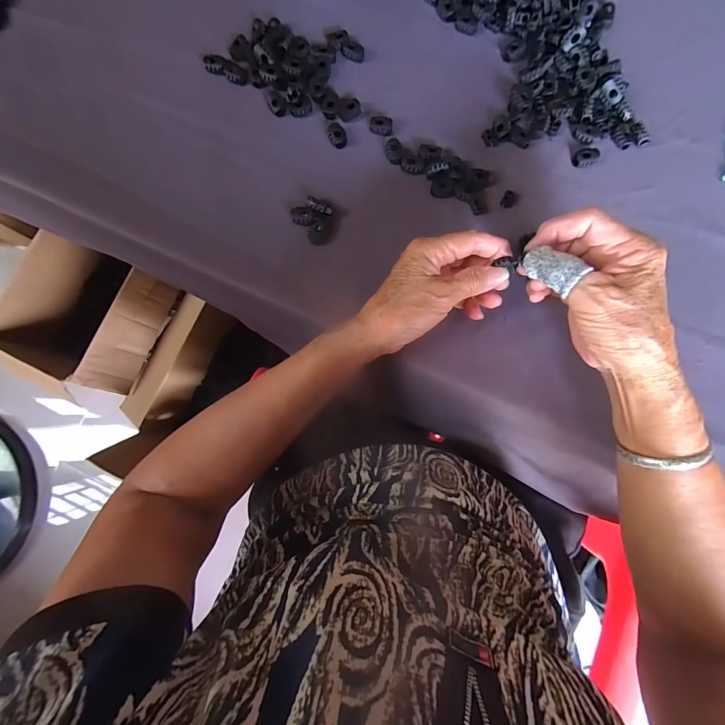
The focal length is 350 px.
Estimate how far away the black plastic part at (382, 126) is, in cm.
34.5
